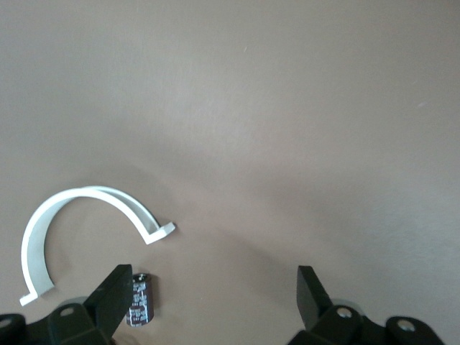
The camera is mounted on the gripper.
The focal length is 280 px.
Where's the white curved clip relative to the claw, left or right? To center on the white curved clip, the arm must translate left.
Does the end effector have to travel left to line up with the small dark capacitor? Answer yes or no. Yes
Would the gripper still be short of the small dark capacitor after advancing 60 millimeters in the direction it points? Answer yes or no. Yes
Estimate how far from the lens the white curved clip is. In camera coordinates, the white curved clip has a depth of 322 millimeters.
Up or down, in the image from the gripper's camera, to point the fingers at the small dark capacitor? To point straight at the small dark capacitor, the robot's hand shifts in its camera picture down.
